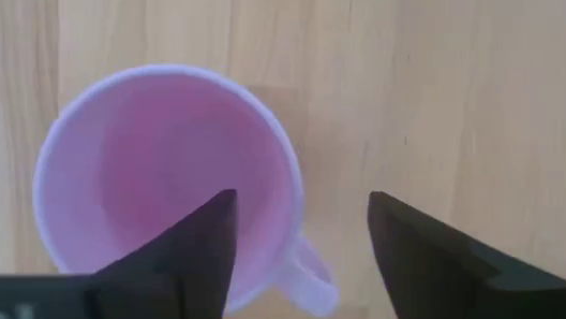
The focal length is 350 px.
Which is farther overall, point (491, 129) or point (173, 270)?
point (491, 129)

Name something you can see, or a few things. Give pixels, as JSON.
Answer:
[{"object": "handle", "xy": [303, 276]}, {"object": "lilac handled mug", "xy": [153, 169]}]

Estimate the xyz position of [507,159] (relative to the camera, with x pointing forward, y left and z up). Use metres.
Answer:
(0.212, -0.136, 0.000)

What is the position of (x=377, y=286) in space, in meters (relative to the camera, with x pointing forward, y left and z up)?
(0.212, -0.058, -0.077)

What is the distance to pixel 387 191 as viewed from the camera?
8.15 inches

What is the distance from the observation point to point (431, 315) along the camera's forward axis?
2.90 inches

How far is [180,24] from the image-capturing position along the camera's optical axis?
187mm

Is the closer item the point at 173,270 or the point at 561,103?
the point at 173,270

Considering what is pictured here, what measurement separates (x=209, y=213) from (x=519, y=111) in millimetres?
206

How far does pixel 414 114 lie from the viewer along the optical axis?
0.669ft

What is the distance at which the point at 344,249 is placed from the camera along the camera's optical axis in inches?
8.19

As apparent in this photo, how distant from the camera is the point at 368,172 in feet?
0.67

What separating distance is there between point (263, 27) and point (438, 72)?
10.5cm

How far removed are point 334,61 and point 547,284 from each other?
15.8 centimetres

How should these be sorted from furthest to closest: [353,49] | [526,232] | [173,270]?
1. [526,232]
2. [353,49]
3. [173,270]

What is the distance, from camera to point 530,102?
0.688 ft

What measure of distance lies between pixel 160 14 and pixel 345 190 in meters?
0.14

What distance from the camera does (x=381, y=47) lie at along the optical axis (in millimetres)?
198
